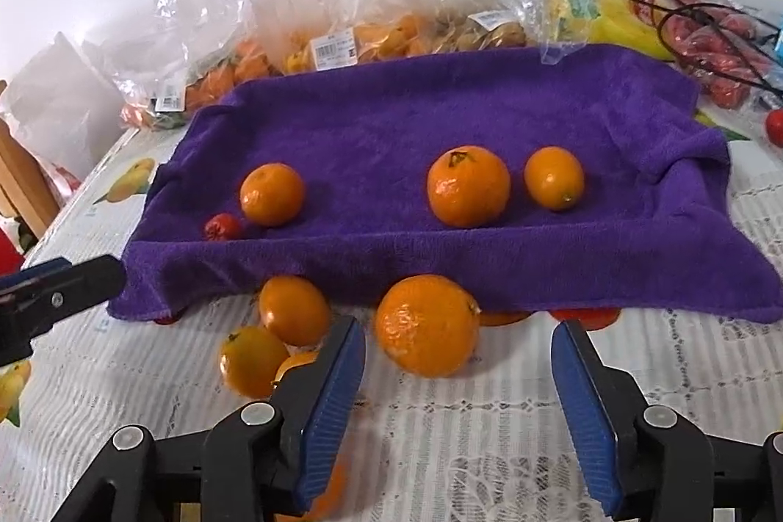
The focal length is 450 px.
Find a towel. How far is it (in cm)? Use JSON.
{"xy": [419, 123], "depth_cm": 33.8}
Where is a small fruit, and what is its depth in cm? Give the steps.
Position in the image: (553, 177)
Endpoints: (547, 147), (562, 210)
Apparent span = sqrt((562 - 547)^2 + (210 - 147)^2) = 65 px
Real span: about 3.5 cm
Distance = focal length * real span / apparent span = 450 * 3.5 / 65 = 24.2 cm
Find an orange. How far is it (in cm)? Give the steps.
Position in the image: (470, 186)
Endpoints: (426, 193), (511, 180)
Apparent span = sqrt((511 - 426)^2 + (193 - 180)^2) = 86 px
Real span: about 4.5 cm
Distance = focal length * real span / apparent span = 450 * 4.5 / 86 = 23.5 cm
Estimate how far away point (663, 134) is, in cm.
23.7
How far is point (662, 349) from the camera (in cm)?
18.1
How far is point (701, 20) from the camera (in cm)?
33.8
